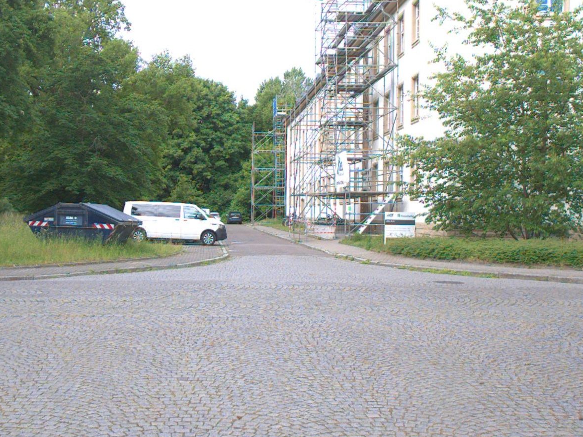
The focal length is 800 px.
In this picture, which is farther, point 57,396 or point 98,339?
point 98,339

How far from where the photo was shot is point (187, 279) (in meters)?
17.6

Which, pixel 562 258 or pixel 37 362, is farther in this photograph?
pixel 562 258

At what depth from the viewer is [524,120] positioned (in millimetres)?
27114

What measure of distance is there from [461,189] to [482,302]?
64.9 feet

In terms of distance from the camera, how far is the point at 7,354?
8.31 m

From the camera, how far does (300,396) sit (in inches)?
267

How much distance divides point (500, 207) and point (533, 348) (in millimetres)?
18057

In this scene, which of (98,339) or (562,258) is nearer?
(98,339)

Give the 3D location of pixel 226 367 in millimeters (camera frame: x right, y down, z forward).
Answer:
(-641, 1397, 7864)

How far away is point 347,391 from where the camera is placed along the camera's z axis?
6.96m

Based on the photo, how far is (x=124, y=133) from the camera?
53.3 meters

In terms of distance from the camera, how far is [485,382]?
754 cm

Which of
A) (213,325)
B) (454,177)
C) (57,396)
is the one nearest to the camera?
(57,396)

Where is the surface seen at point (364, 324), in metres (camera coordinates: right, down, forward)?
(0.97, 1.36, 10.91)

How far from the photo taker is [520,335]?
10.3 metres

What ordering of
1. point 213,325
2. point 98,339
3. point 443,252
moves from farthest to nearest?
point 443,252
point 213,325
point 98,339

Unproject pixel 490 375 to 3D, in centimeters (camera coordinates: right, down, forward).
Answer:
(187, 142, 779)

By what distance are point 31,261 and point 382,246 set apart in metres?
14.3

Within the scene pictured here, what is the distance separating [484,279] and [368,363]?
1220 cm

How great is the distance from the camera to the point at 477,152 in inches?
1073

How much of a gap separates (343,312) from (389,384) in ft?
16.6

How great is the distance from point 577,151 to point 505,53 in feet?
16.7
